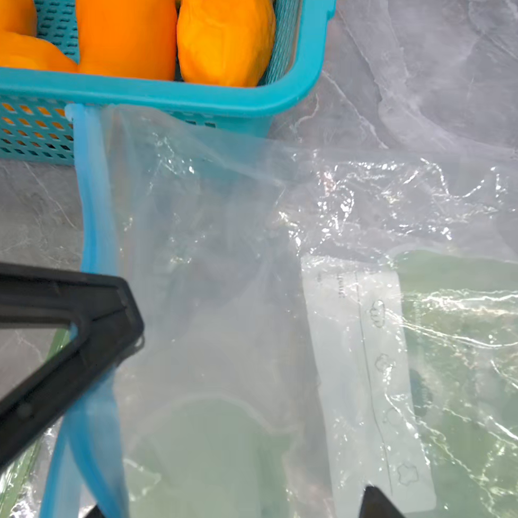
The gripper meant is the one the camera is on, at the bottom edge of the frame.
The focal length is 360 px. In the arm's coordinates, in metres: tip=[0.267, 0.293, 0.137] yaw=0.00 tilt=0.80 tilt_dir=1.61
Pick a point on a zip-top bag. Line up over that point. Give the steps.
Zip-top bag: at (231, 301)
Spot straight below the gripper: (254, 468)
Gap right in the image ~ -0.016 m
Gap up in the image ~ 0.097 m
Image right, in the arm's axes = (cos(yaw), sin(yaw)) = (cos(0.00), sin(0.00)) = (1.000, 0.000)
Image up, in the arm's axes = (-sin(yaw), cos(yaw)) = (0.000, 1.000)
Move = gap right * image right + gap up * image up = -0.016 * (1.000, 0.000) + 0.097 * (0.000, 1.000) = (-0.016, 0.097) m
Target = tip + move = (0.267, 0.293) + (-0.016, 0.097) = (0.251, 0.390) m
Distance to move = sqrt((-0.016)**2 + 0.097**2) = 0.098 m
Lined up before moving (within 0.02 m)? 0.098 >= 0.02, so no
